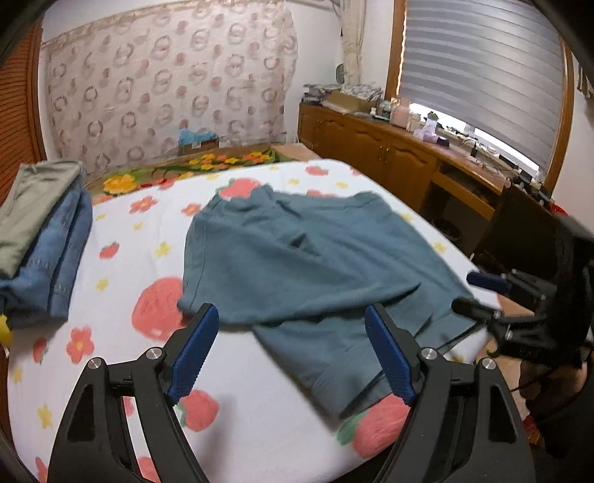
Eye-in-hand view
Now determine: point (x=248, y=294) or point (x=339, y=86), which is farther from the camera? Answer in JSON.
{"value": "point (x=339, y=86)"}
depth from camera for point (x=156, y=383)
Measure in m. Answer in JSON.
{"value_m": 0.05}
Which is farther away in this picture, point (x=464, y=211) or point (x=296, y=67)? Answer in JSON.
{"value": "point (x=296, y=67)"}
